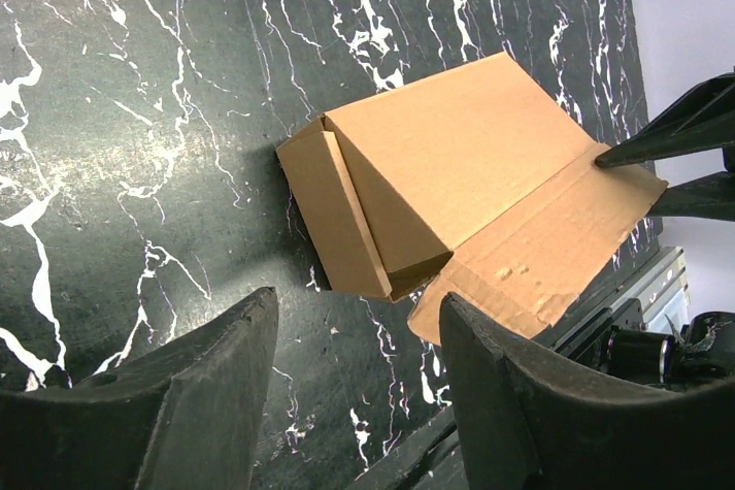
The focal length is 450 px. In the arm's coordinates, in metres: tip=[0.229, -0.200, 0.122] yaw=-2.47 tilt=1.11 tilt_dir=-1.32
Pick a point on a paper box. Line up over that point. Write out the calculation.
Paper box: pixel (455, 195)
Spot straight below the gripper: (226, 292)
Gap right in the image ≈ 0.074 m
Gap up in the image ≈ 0.047 m
Image right, in the arm's axes = (cos(yaw), sin(yaw)) = (cos(-2.47), sin(-2.47)) = (-0.783, -0.622)
Image up, in the arm's axes = (-sin(yaw), cos(yaw)) = (0.622, -0.783)
Move = gap right × image right + gap up × image up = 0.074 × (-0.783, -0.622) + 0.047 × (0.622, -0.783) = (-0.029, -0.083) m
Goal = tip + move = (0.229, -0.200) + (-0.029, -0.083) = (0.200, -0.283) m
Length of the move = √((-0.029)² + (-0.083)²) = 0.088 m
Already lined up (within 0.02 m)? 0.088 ≥ 0.02, so no
